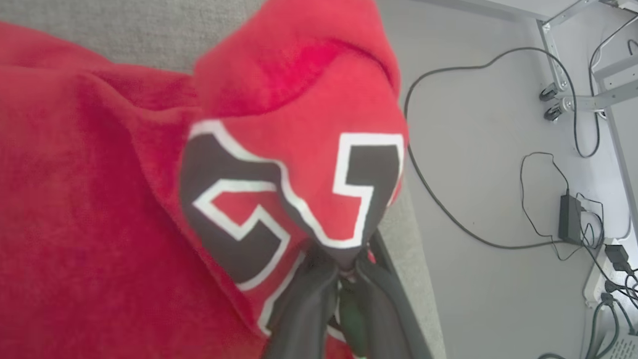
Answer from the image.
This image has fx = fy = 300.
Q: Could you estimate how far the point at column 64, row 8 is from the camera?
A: Roughly 15.3 centimetres.
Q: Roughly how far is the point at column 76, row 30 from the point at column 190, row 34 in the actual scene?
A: Roughly 5.4 centimetres.
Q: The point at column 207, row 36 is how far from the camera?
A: Roughly 18.1 centimetres.
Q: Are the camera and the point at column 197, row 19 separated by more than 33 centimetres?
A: No.
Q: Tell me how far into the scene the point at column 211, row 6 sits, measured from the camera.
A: Roughly 18.9 centimetres.
